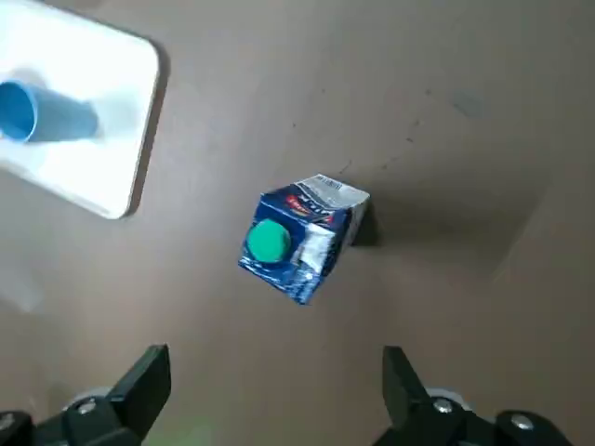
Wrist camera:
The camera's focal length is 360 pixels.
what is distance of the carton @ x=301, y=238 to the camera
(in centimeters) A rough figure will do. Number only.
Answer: 28
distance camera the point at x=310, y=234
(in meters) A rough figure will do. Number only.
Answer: 0.27
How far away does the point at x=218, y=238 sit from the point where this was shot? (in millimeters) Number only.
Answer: 519
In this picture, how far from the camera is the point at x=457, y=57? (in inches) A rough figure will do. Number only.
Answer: 15
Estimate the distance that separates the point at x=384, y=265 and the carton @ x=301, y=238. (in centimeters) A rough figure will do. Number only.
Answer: 21
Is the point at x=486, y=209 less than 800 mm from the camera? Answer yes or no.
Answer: Yes.
